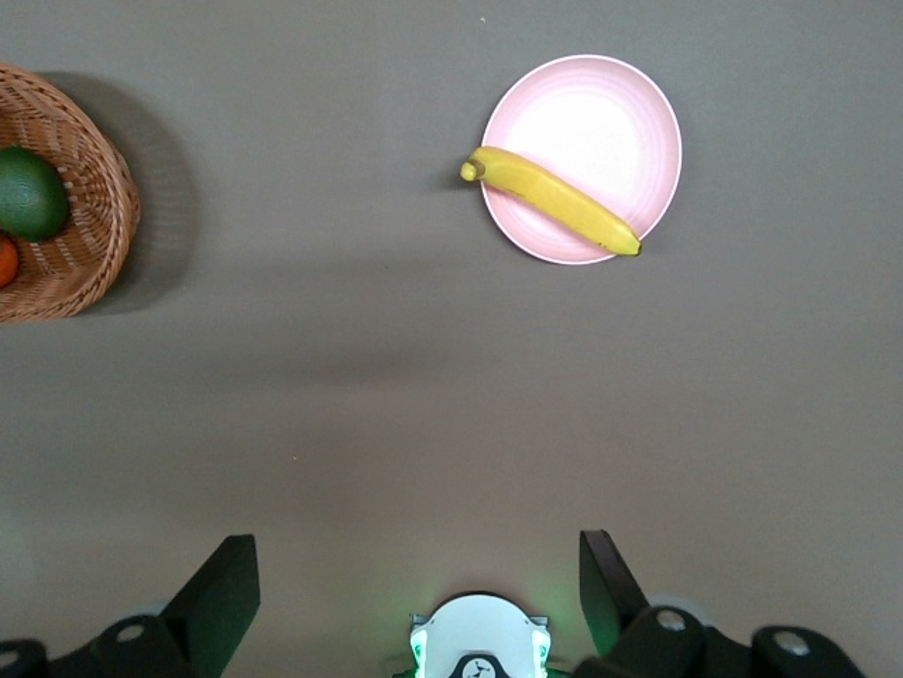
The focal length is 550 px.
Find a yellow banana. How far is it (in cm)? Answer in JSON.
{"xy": [505, 170], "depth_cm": 52.3}
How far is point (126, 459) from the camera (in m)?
0.688
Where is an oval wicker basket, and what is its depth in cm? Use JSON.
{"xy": [67, 269], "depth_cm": 60.0}
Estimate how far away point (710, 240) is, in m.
0.576
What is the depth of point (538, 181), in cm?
52.6
